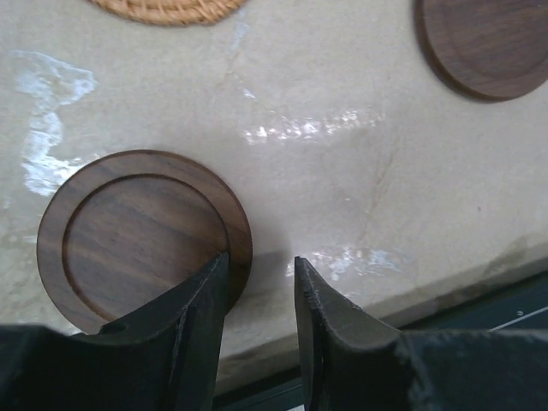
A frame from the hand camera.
Prompt: distance from camera to the point at x=354, y=19 (cm)?
Response: 15.3 cm.

Prompt: What depth does the camera see the point at x=309, y=175 at (cm)?
Response: 16.0 cm.

Prompt: I'm trying to tell which is farther from the camera, the point at x=294, y=373 or the point at x=169, y=344.
Response: The point at x=294, y=373.

Prompt: Which is closer to where the photo was taken from, the point at x=7, y=207 or the point at x=358, y=297?
Response: The point at x=7, y=207.

Prompt: Along the viewing direction, how far away is the point at x=259, y=274 (cm)?
Response: 16.3 cm.

